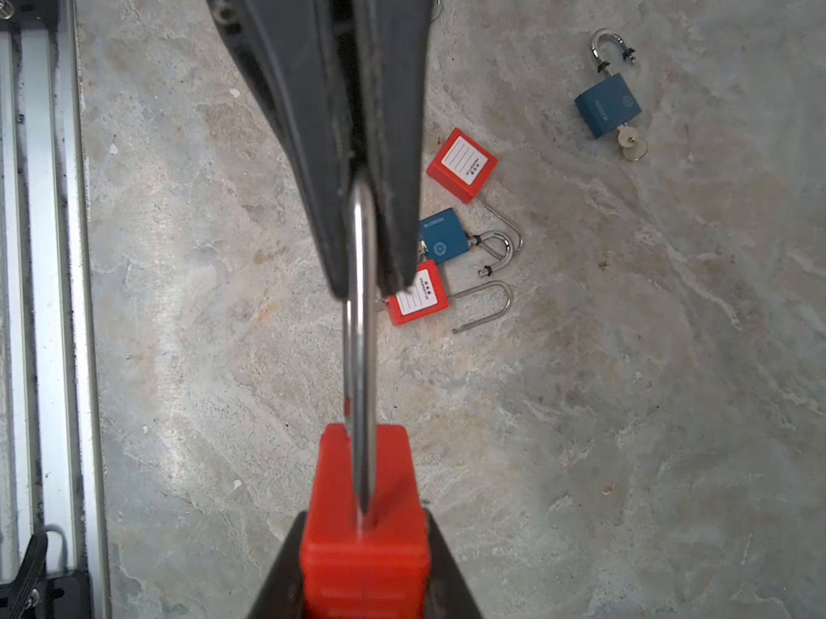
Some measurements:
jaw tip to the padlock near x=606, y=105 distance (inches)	16
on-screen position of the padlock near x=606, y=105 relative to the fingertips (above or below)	above
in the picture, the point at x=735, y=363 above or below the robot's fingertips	above
